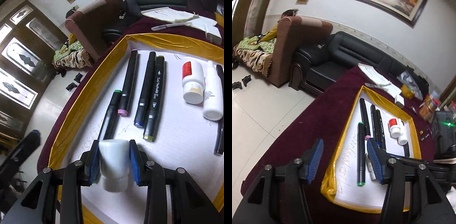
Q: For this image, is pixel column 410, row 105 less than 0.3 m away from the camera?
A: no
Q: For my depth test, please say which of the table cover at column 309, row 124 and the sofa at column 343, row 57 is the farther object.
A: sofa
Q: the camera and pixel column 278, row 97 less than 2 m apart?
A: yes
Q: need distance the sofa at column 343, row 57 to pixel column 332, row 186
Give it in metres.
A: 1.509
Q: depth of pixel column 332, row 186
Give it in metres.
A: 0.112
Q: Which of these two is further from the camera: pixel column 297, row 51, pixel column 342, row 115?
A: pixel column 297, row 51
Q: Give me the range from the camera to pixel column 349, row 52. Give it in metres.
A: 1.366
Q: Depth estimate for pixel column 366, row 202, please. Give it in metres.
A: 0.138
